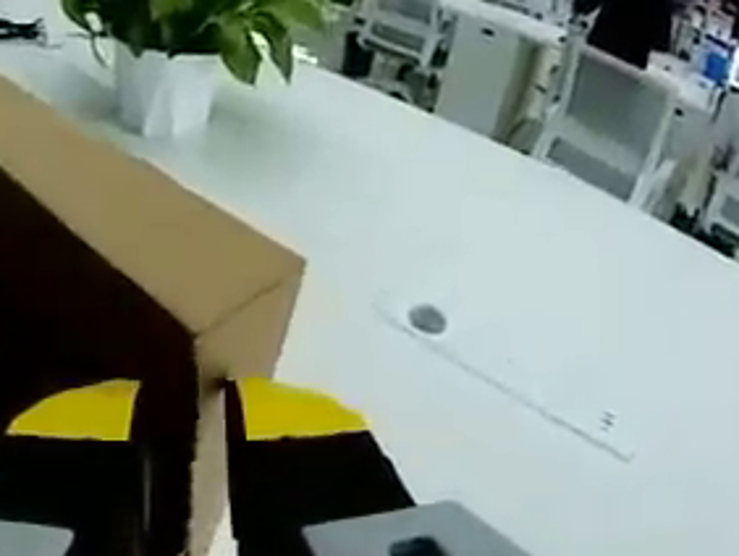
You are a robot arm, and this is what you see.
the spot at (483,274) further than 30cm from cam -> yes
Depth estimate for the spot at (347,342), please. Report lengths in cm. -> ~49.0cm
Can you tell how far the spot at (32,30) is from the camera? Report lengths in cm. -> ~87.0cm
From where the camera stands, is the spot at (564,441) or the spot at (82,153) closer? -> the spot at (82,153)
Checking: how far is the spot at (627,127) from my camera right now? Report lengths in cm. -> ~182.5cm
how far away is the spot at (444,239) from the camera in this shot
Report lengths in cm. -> ~67.9cm
